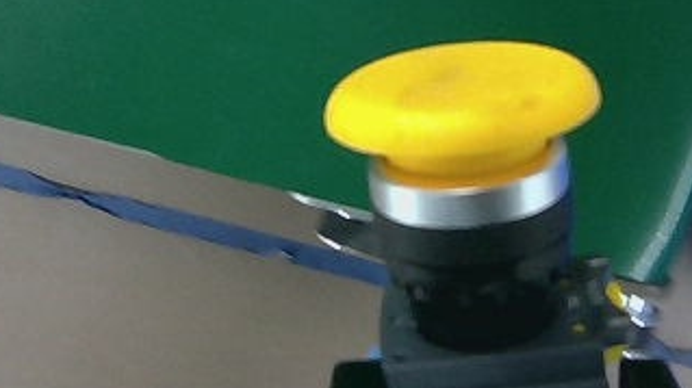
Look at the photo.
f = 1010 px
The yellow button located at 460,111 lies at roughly 0.143 meters from the camera.
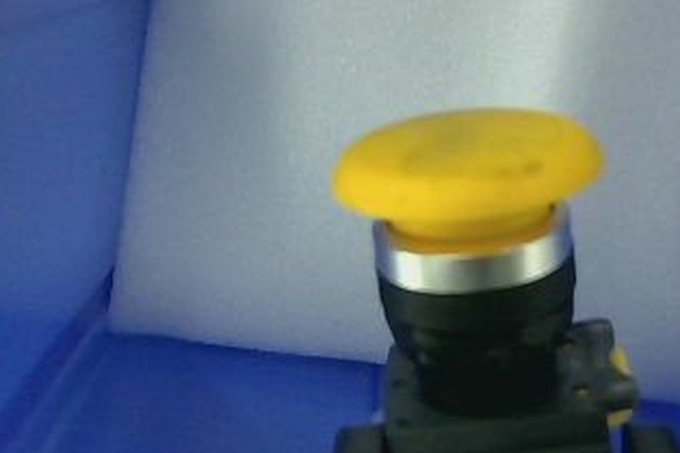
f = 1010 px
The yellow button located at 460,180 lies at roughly 0.144 meters from the camera.
